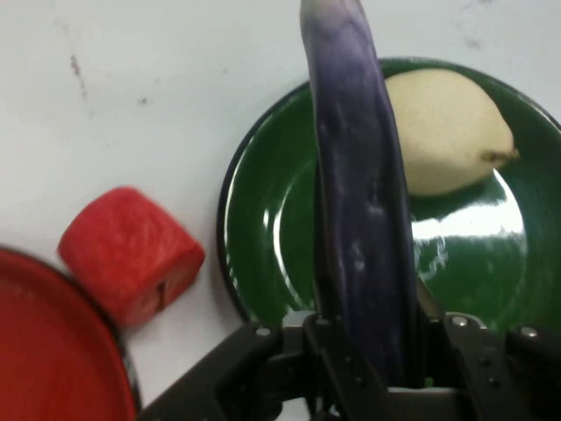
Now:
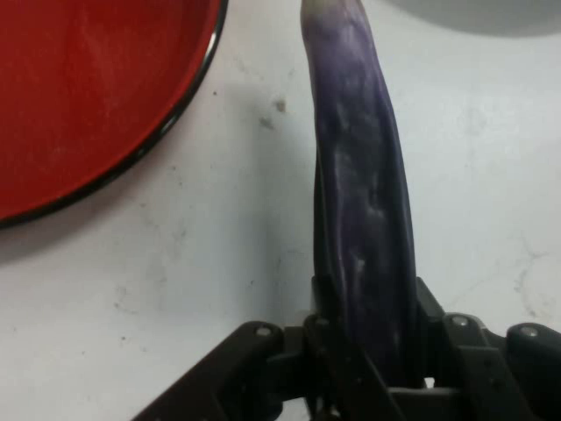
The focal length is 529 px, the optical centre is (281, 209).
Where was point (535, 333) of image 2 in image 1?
on the gripper
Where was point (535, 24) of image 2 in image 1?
out of view
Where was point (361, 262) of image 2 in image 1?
moved
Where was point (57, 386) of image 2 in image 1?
out of view
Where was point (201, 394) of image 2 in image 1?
on the gripper
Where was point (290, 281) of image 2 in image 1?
out of view
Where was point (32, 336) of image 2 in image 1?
out of view
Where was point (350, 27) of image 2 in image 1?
moved
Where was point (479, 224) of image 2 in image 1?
out of view
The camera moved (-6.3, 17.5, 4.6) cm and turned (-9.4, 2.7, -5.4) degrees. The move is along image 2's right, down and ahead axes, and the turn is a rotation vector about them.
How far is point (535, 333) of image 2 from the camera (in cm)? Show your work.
Match in image 1: it moves with the camera, so can't triangulate
Depth by eye ≈ 13.5 cm
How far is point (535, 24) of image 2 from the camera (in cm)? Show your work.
Match in image 1: out of view, so can't triangulate
Depth by eye ≈ 26.1 cm
